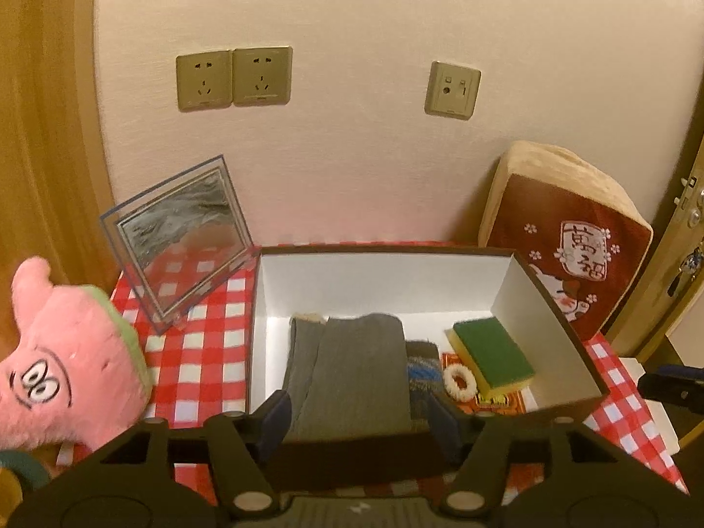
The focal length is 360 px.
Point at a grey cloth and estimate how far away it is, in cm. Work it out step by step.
Position in the image: (358, 387)
Opposite edges: (285, 382), (407, 372)
Span in pixels = √((407 - 285)² + (382 - 372)²) = 122 px
Physical span ≈ 13.9 cm
Depth = focal length · physical span / span in pixels = 360 · 13.9 / 122 = 41.0 cm
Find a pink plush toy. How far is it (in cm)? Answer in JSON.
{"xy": [74, 381], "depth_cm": 23.8}
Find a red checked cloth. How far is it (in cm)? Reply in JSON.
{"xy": [196, 363], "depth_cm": 41.6}
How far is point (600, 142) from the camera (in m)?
0.58
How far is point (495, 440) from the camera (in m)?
0.08
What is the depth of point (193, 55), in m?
0.38
